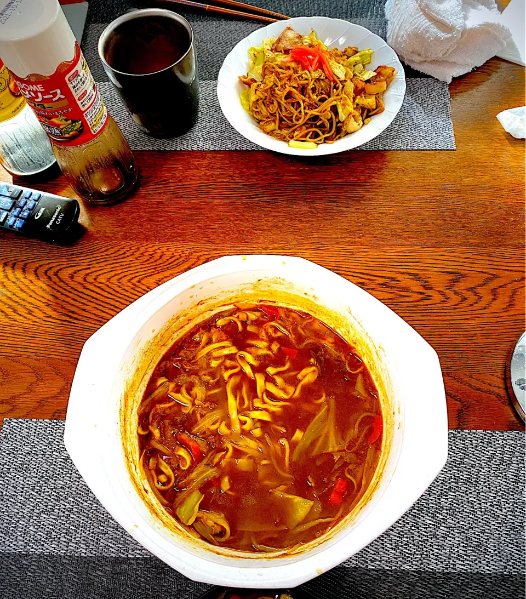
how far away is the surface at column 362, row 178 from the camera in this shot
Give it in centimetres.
69.2
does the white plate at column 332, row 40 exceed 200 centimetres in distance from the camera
no
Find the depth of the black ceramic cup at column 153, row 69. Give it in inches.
26.4
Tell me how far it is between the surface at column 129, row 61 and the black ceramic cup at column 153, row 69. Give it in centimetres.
2.3
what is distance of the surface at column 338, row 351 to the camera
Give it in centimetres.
58.6
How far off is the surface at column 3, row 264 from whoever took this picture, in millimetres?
665
